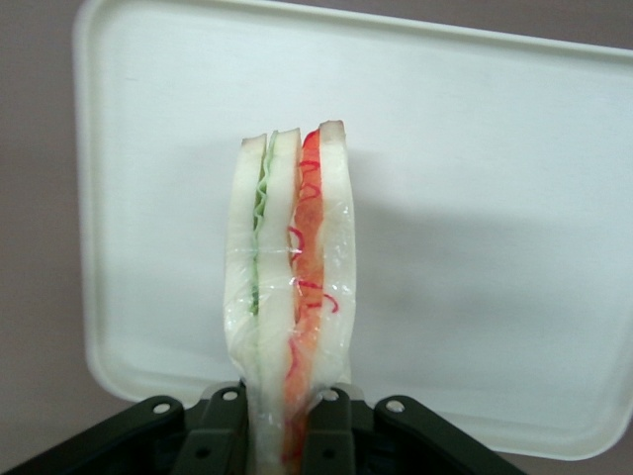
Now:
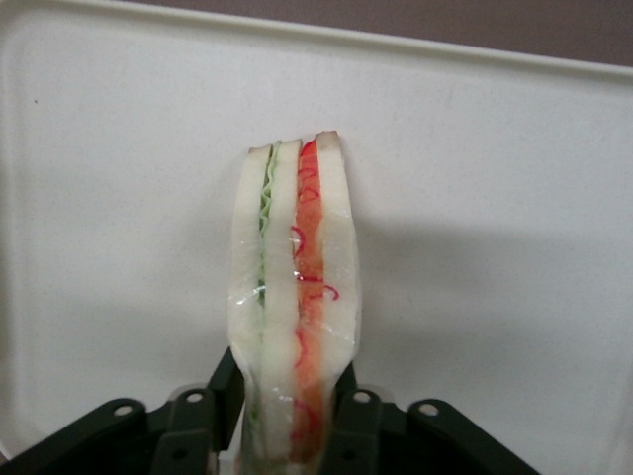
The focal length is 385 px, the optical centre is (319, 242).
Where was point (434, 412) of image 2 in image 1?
on the gripper
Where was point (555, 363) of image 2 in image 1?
[568, 308]
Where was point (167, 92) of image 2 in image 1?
[246, 72]
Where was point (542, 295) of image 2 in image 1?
[560, 249]
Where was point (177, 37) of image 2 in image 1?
[256, 23]
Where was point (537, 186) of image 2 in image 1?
[560, 155]
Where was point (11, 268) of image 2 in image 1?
[107, 224]
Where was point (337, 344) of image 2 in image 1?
moved
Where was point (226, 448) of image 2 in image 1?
on the gripper
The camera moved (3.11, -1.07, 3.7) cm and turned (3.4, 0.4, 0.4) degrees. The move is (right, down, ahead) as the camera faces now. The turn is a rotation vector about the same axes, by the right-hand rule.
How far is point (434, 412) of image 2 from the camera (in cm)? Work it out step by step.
In image 1: it moves with the camera, so can't triangulate
Depth by eye ~ 10.6 cm
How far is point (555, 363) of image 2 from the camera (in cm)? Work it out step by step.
In image 1: (568, 308)
Lens distortion: small
With the camera's turn undone = (568, 308) rotated by (-3.4, -0.4, -0.4) degrees = (568, 330)
Shift in y = 330 - 363 = -33 px
Pixels from centre = 330 - 242 = 88 px
Depth = (focal length * move down - pixels from centre * move ahead) / shift = (385 * (-1.07) - 88 * 3.7) / (-33) = (-411.95 - 325.6) / (-33) = -737.55 / (-33) = 22.3 cm
